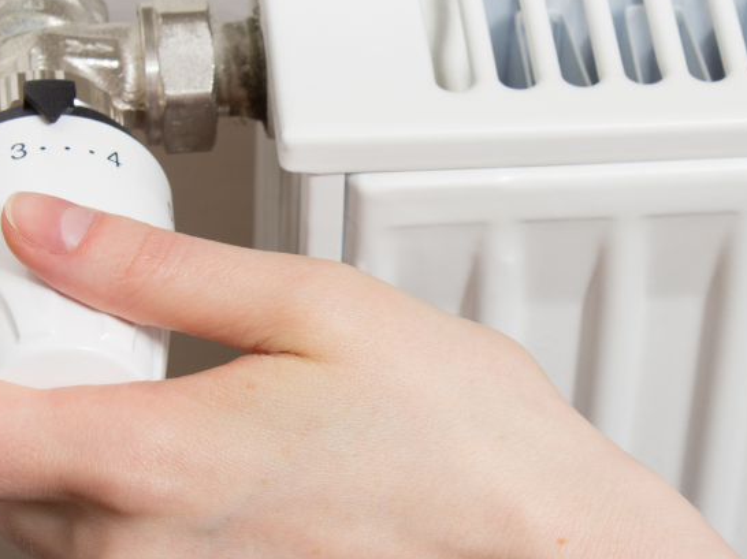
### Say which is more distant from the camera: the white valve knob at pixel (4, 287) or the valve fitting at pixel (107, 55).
The valve fitting.

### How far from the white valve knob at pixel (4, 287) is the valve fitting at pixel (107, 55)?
7 cm.

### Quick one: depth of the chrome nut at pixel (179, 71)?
30 cm.

